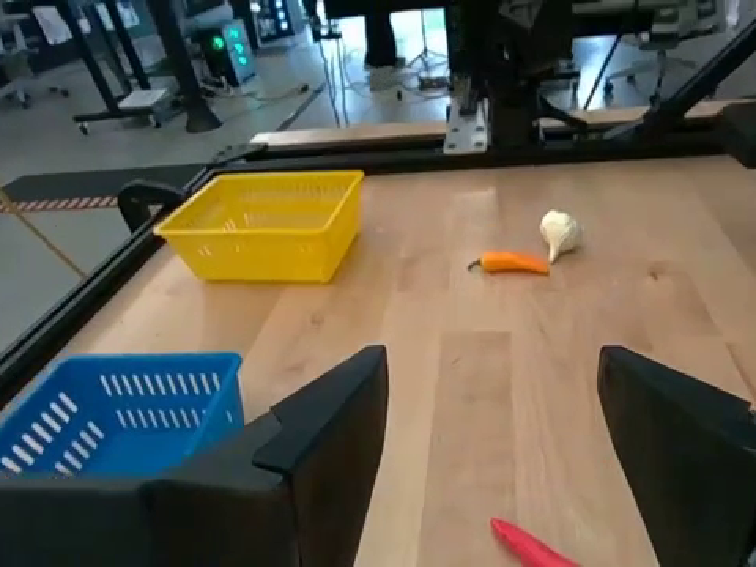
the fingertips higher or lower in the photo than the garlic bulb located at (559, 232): Lower
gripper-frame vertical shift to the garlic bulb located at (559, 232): Down by 44 millimeters
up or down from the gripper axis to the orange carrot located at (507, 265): Down
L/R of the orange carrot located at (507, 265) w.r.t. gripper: Right
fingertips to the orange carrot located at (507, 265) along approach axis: 301 millimeters
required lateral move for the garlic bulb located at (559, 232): Right
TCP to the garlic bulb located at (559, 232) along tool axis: 314 millimeters
